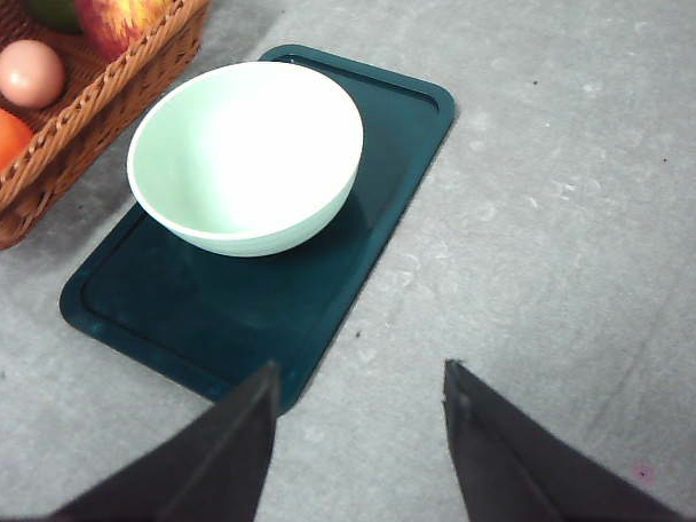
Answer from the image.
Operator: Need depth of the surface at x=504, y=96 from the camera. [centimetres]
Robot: About 38.6 centimetres
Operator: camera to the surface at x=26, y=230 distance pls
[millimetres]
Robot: About 353 millimetres
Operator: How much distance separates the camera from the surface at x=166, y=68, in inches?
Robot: About 15.8 inches
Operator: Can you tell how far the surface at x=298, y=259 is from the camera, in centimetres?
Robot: About 32.6 centimetres
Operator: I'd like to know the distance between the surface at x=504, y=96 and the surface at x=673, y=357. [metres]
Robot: About 0.214 metres
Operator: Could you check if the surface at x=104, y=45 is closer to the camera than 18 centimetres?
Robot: Nope
